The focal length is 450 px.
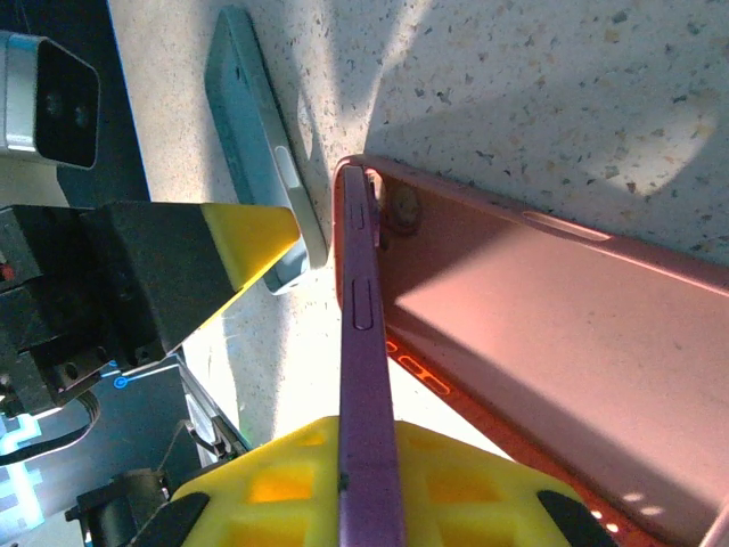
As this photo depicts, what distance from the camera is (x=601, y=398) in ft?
0.359

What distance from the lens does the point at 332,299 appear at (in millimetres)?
227

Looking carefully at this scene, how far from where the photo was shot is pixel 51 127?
164 millimetres

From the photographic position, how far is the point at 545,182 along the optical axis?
0.116m

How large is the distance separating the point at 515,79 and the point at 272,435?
0.336 metres

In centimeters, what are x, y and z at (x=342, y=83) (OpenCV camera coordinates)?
(-1.0, -7.8, 17.9)

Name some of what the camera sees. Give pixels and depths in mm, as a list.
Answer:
- flat teal slab [256, 147]: 253 mm

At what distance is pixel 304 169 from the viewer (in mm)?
220

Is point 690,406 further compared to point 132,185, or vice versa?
point 132,185

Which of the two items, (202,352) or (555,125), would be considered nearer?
(555,125)

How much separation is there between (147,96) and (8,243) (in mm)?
399

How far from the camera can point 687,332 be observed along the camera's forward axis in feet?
0.298

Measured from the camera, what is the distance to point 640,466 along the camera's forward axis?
4.14 inches

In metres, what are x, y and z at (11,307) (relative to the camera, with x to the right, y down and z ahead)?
(-0.111, 0.009, 0.138)

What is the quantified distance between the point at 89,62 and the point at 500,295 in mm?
689

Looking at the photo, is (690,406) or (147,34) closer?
(690,406)

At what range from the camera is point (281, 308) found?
0.287m

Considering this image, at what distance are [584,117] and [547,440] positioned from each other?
0.087 metres
